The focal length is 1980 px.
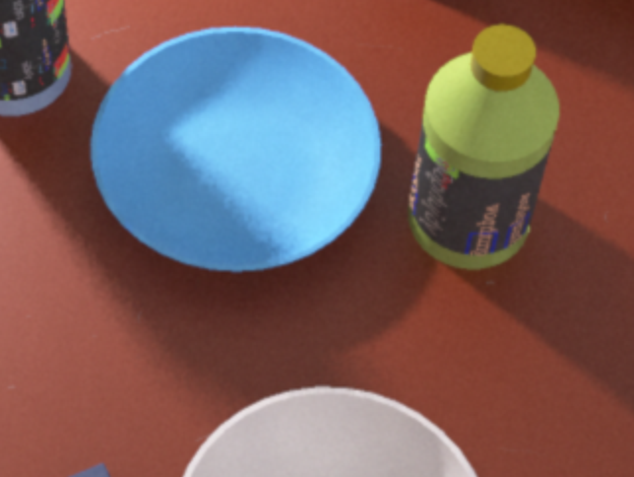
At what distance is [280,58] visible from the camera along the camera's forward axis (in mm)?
1116

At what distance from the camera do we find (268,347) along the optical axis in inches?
41.25

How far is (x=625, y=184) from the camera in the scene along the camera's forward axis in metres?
1.108

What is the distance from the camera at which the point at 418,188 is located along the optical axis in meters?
1.050

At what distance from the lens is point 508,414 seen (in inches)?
40.72

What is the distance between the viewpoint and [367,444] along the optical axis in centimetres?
99.4
